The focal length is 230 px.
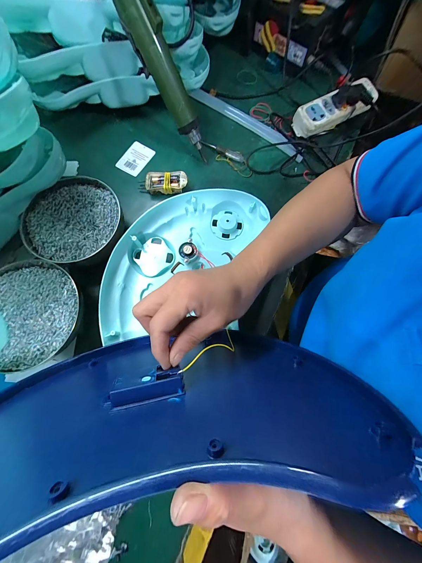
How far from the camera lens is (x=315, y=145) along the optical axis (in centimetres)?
42.9

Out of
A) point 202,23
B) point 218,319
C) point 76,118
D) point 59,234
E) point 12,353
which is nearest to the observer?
point 218,319

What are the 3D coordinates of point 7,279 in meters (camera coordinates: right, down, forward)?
(-0.286, -0.003, 0.321)

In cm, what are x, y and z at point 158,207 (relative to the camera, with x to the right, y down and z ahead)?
(-8.3, -11.6, 35.6)

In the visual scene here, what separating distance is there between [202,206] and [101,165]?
0.229m

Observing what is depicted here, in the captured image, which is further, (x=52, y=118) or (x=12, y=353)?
(x=52, y=118)

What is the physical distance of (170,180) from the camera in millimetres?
416

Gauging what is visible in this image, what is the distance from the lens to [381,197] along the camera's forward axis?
0.843 ft

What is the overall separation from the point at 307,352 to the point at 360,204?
0.192 m

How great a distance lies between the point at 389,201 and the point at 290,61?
368 mm

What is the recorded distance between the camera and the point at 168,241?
374mm

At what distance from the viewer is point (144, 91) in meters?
0.412

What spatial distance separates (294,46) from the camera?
0.398 m

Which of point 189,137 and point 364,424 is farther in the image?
point 189,137

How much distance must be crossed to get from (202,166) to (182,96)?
0.112 meters

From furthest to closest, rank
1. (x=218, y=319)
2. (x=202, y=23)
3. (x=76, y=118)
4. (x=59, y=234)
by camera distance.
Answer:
1. (x=76, y=118)
2. (x=202, y=23)
3. (x=59, y=234)
4. (x=218, y=319)

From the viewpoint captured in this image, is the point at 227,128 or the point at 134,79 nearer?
the point at 134,79

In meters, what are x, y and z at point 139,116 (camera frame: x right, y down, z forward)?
(-0.138, -0.316, 0.439)

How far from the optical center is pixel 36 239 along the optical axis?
33.7 centimetres

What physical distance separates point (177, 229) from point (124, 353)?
0.673 ft

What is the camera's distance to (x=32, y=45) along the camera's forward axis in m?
0.371

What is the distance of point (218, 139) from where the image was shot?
0.463 metres

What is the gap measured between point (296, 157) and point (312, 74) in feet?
0.493
